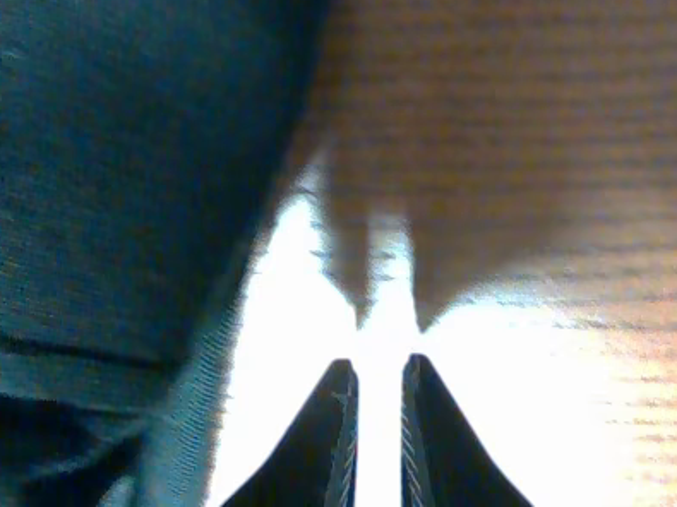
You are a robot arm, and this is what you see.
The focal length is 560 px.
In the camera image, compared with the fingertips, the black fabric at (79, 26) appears higher.
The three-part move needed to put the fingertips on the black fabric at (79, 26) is 48 mm left, 59 mm up and 19 mm forward.
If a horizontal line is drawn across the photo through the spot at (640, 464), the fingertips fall above it.
